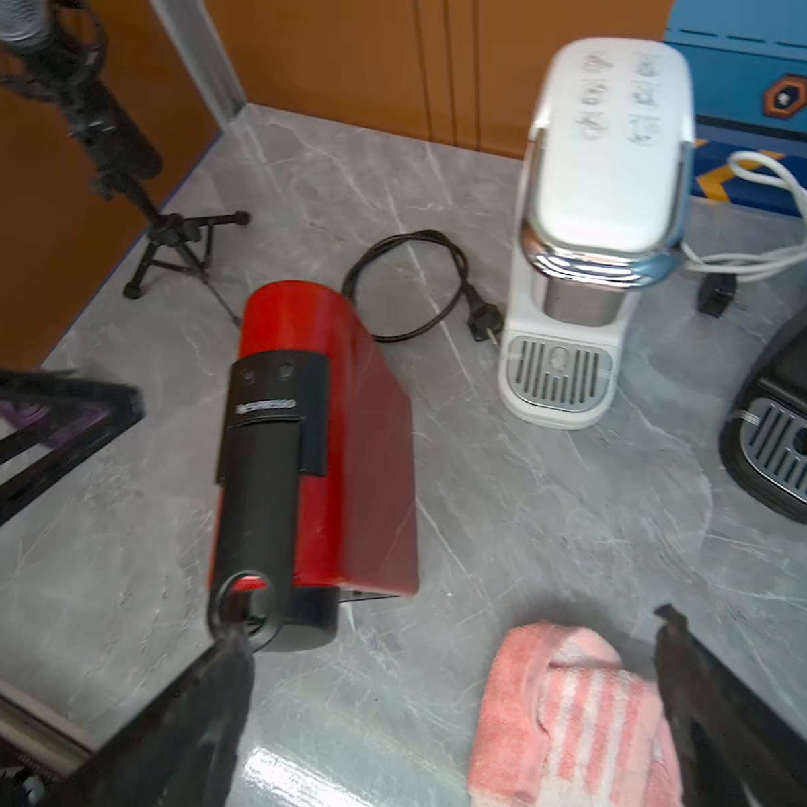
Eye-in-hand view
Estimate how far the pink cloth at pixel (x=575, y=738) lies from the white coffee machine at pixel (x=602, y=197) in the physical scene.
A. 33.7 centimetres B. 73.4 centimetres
A. 33.7 centimetres
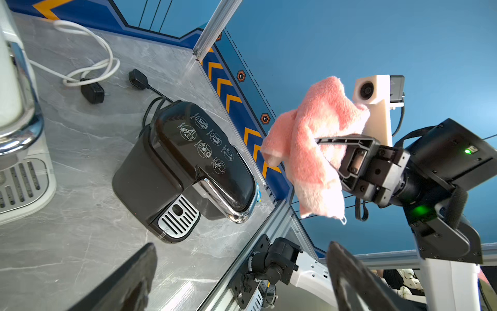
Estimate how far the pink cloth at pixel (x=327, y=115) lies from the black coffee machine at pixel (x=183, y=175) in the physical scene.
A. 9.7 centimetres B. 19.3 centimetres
B. 19.3 centimetres
